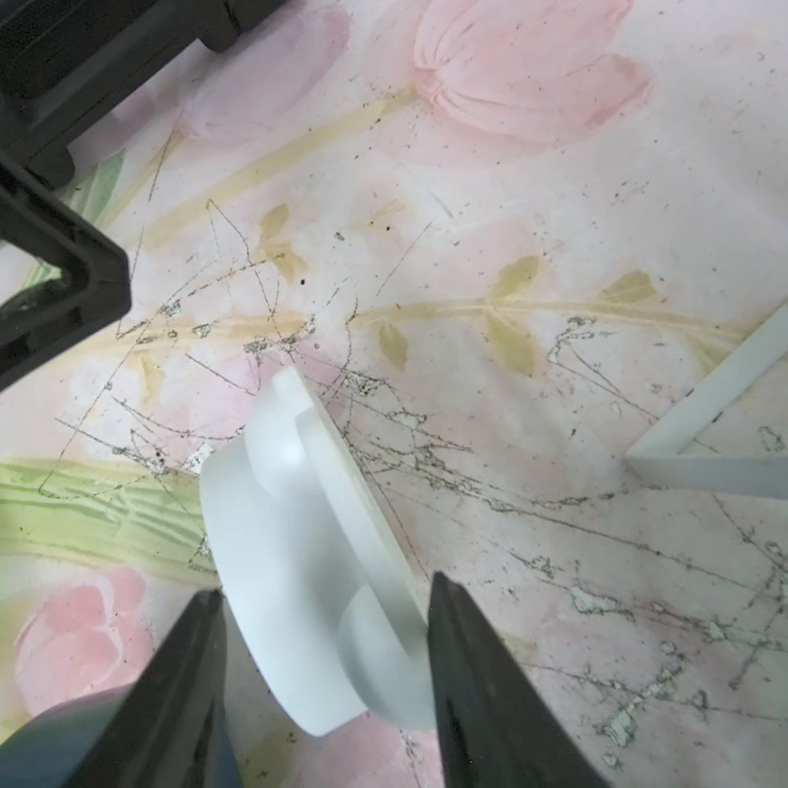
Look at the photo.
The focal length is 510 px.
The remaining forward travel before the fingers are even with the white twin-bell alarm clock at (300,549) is 2 cm.
